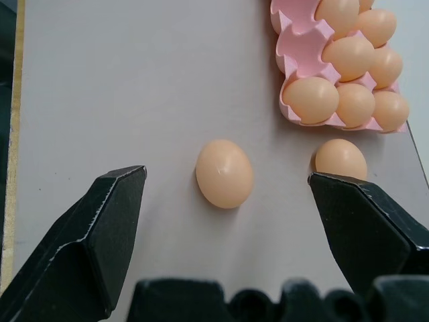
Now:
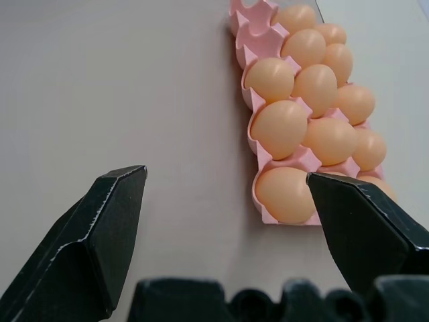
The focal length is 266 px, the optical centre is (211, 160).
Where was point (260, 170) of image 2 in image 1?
[287, 78]
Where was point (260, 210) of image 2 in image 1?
[286, 112]
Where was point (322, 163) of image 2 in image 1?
[341, 76]
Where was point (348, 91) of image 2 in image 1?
[370, 15]
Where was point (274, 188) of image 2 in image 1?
[298, 93]
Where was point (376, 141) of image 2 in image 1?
[392, 58]
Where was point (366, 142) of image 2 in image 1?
[383, 59]
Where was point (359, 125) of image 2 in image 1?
[380, 47]
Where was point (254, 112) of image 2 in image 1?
[282, 31]
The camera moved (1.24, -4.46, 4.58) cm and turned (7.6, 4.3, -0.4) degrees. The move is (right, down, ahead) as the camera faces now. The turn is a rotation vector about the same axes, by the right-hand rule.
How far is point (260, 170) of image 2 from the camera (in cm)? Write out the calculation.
Match in image 1: (287, 78)
Lens distortion: small
Without the rotation = (287, 78) rotated by (-7.6, -4.3, 0.4) degrees = (264, 117)
Shift in y = 117 - 170 = -53 px
Pixels from centre = 117 - 160 = -43 px
Depth = (focal length * move down - pixels from centre * move ahead) / shift = (266 * (-4.46) - (-43) * 4.58) / (-53) = (-1186.36 - (-196.94)) / (-53) = -989.42 / (-53) = 18.7 cm
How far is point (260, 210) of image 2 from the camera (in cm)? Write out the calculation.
Match in image 1: (286, 112)
Lens distortion: small
Without the rotation = (286, 112) rotated by (-7.6, -4.3, 0.4) degrees = (264, 149)
Shift in y = 149 - 210 = -61 px
Pixels from centre = 149 - 160 = -11 px
Depth = (focal length * move down - pixels from centre * move ahead) / shift = (266 * (-4.46) - (-11) * 4.58) / (-61) = (-1186.36 - (-50.38)) / (-61) = -1135.98 / (-61) = 18.6 cm
